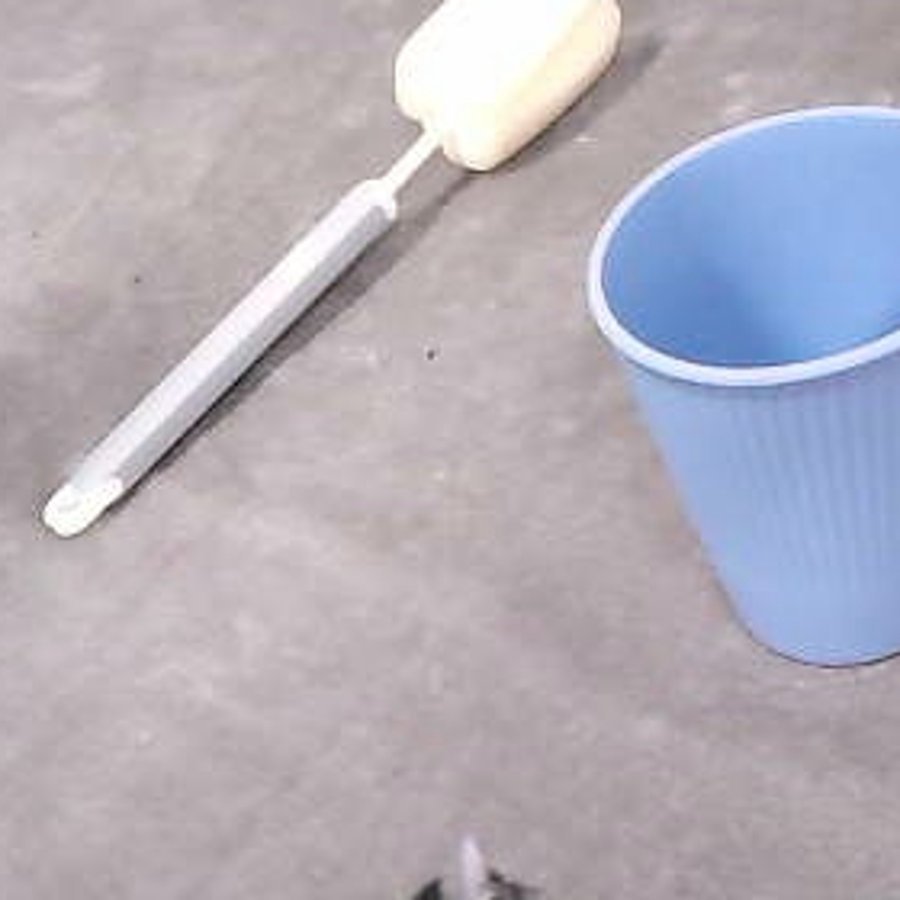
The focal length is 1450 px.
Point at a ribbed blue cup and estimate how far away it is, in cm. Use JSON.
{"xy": [798, 281], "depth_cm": 33.6}
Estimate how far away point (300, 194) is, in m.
0.55
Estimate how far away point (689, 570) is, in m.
0.38
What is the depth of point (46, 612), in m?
0.45
